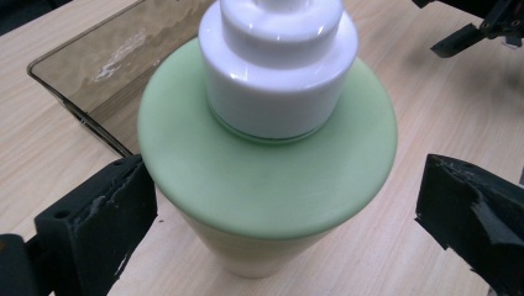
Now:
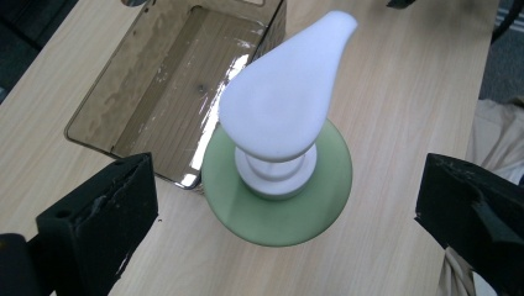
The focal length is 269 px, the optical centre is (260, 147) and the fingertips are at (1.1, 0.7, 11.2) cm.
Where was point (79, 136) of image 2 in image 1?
[49, 78]
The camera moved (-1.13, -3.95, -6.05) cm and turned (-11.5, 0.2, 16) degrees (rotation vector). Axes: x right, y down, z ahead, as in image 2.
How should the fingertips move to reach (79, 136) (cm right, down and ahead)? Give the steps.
In image 1: (49, 78)
Lens distortion: small
Corrected for the turn = (49, 78) rotated by (11.5, -0.2, -16) degrees = (17, 84)
Disparity in x = 17 - 79 = -62 px
Pixels from centre = 17 - 260 = -243 px
Depth = (focal length * move right - pixels from centre * move ahead) / disparity = (269 * (-1.13) - (-243) * (-6.05)) / (-62) = (-303.97 - 1470.15) / (-62) = -1774.12 / (-62) = 28.6 cm
Right of the camera ≈ -19.5 cm
Down from the camera ≈ -1.2 cm
Offset = (right, down, depth) - fingertips = (-19.5, -1.2, 28.6) - (1.1, 0.7, 11.2) = (-20.6, -1.9, 17.4) cm
Would the fingertips close on that exact spot? no
